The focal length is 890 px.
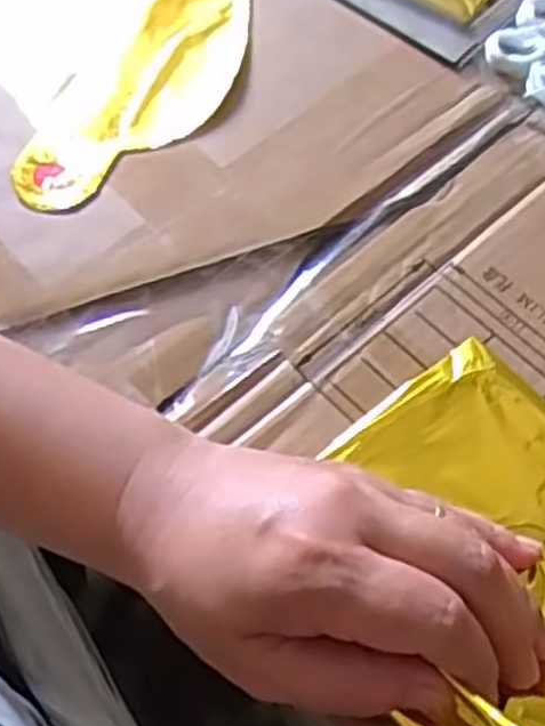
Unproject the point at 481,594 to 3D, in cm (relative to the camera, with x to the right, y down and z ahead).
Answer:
(5.9, 6.5, 24.3)

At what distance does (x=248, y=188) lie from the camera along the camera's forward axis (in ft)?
1.291

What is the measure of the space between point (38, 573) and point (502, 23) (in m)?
0.393

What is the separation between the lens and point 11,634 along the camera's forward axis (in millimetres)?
516

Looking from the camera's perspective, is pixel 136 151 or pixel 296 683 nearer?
pixel 296 683

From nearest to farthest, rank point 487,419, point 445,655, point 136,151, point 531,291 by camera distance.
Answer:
point 445,655
point 487,419
point 531,291
point 136,151

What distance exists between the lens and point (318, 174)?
15.62 inches

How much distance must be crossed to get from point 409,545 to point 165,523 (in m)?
0.074

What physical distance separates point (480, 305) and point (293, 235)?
0.277 feet

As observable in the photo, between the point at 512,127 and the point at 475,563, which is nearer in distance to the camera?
the point at 475,563

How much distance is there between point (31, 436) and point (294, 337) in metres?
0.117

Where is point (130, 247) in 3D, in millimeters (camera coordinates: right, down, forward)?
(-58, -48, 380)

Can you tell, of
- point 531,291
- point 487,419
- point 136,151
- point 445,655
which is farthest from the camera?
point 136,151

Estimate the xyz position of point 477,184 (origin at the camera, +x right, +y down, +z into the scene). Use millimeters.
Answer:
(91, -78, 391)

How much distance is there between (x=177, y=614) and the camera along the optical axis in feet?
0.870

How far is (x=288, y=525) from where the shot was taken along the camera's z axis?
244mm

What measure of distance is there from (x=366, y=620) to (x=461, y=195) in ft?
0.712

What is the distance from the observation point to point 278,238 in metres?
0.379

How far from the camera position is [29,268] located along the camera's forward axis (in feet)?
1.235

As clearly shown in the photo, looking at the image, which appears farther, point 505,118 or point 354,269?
point 505,118

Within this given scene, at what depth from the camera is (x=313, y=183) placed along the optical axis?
39.4 centimetres

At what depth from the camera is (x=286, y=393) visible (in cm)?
34.5

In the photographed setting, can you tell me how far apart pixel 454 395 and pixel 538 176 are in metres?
0.127
